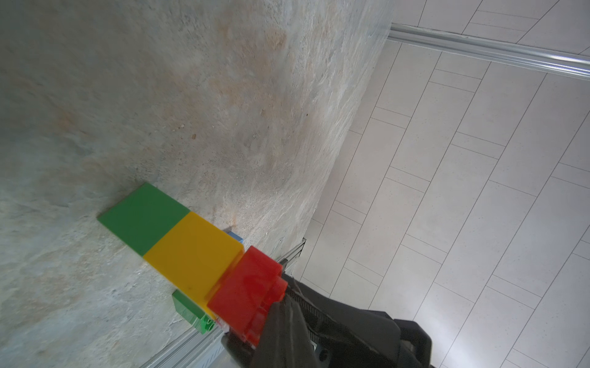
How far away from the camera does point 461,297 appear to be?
24.92 inches

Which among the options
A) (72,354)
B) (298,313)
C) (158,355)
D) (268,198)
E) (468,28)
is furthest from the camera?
(468,28)

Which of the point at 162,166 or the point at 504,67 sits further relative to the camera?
the point at 504,67

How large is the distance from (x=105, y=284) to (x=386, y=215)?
0.72 m

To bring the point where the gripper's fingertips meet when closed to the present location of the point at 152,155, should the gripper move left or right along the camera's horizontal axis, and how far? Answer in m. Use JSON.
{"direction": "left", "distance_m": 0.078}

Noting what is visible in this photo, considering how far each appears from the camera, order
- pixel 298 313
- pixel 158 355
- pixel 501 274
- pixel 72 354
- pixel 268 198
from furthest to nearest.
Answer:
pixel 501 274 > pixel 268 198 > pixel 158 355 > pixel 72 354 > pixel 298 313

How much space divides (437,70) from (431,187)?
0.34 metres

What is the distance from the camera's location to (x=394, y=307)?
0.70 meters

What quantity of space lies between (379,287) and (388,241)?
6.10 inches

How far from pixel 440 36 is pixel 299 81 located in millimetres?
643

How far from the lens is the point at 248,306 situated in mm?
93

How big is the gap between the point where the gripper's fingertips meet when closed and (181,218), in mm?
70

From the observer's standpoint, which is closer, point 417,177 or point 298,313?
point 298,313

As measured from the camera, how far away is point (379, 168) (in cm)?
69.2

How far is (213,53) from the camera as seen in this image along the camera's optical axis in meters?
0.13

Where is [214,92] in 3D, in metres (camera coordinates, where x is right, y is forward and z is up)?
(-0.049, 0.142, 0.065)

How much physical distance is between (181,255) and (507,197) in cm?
83.7

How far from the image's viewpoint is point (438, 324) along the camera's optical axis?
2.149 ft

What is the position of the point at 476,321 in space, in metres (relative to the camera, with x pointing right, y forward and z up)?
(0.580, 0.623, -0.364)

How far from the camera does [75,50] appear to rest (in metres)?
0.08

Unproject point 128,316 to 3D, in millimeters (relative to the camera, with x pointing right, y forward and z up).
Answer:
(-119, 155, -87)

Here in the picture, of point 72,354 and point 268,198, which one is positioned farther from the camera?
point 268,198

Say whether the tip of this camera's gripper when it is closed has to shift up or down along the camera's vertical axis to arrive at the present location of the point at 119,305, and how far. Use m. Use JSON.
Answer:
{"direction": "down", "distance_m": 0.023}

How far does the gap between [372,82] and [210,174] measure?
705mm

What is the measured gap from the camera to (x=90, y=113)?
0.09m

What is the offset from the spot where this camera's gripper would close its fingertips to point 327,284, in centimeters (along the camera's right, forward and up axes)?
(15.3, 67.5, -26.8)

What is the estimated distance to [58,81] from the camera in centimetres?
7.7
